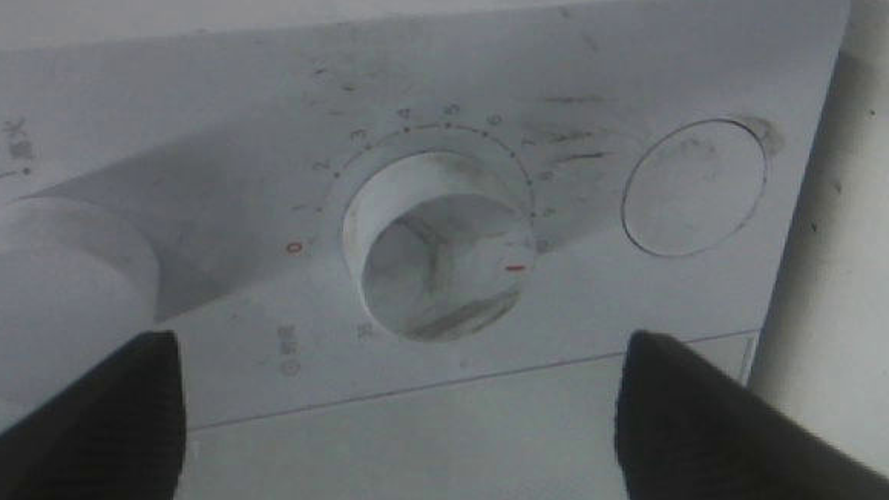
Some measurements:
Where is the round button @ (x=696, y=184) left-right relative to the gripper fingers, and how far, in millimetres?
The lateral shift required before the jaws line up with the round button @ (x=696, y=184) is 69 mm right.

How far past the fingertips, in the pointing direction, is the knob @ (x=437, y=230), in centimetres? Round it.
In the gripper's forward direction, the gap from the tips to the knob @ (x=437, y=230) measures 3 cm.

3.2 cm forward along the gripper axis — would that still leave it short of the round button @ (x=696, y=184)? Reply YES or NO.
YES

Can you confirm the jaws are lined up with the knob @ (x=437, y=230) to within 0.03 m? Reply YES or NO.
YES

